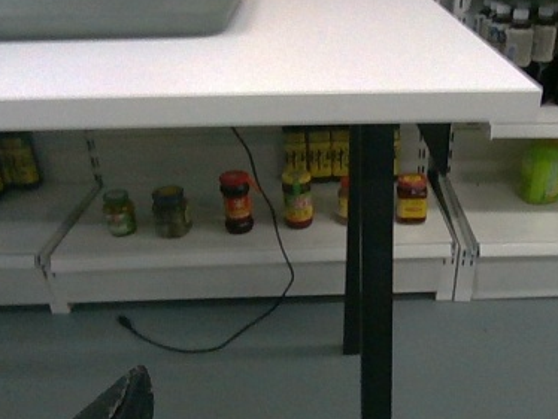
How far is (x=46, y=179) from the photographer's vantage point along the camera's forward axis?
1774mm

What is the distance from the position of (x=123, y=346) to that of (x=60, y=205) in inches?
18.72

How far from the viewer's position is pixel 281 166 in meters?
1.711

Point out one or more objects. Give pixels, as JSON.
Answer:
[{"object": "checkout", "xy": [331, 39]}, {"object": "tray", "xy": [32, 8]}]

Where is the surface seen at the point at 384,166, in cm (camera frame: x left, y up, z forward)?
(-10.6, 4.4, 59.6)

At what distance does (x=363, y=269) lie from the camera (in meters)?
0.670

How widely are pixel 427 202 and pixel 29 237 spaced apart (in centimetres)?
94.8

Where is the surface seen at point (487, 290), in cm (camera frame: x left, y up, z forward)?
(-51.1, -19.7, 141.7)

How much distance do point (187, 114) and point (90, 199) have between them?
1.319m

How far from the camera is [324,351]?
1305 mm

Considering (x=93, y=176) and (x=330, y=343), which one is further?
(x=93, y=176)

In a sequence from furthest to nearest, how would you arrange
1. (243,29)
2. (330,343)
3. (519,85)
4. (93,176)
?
(93,176) > (330,343) > (243,29) > (519,85)

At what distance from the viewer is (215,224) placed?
1.493 meters

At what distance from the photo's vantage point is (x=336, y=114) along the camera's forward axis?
42.5 cm

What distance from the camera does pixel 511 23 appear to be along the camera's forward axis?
131.6 cm

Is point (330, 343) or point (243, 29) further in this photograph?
point (330, 343)

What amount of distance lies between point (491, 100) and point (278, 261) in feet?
3.268

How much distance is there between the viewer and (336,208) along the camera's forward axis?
1532 millimetres
